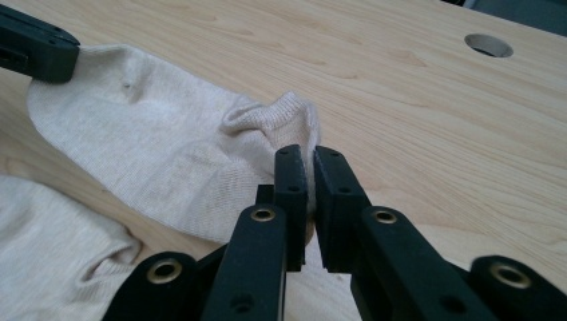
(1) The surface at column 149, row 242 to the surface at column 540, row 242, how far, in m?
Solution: 0.219 meters
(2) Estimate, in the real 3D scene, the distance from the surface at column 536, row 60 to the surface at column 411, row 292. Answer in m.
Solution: 0.368 meters
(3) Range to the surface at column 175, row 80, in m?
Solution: 0.164 meters
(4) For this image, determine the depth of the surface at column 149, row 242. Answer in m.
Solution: 0.151 meters
